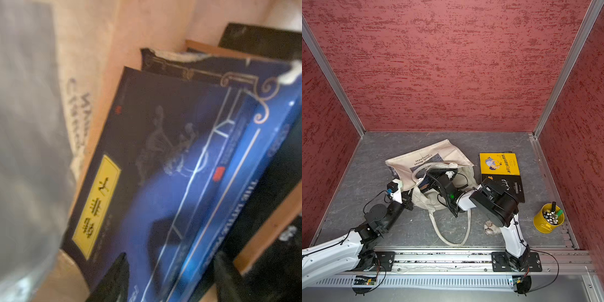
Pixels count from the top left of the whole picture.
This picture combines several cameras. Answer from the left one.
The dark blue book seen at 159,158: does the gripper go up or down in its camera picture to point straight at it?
up
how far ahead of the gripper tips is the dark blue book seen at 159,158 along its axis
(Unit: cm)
3.9 cm
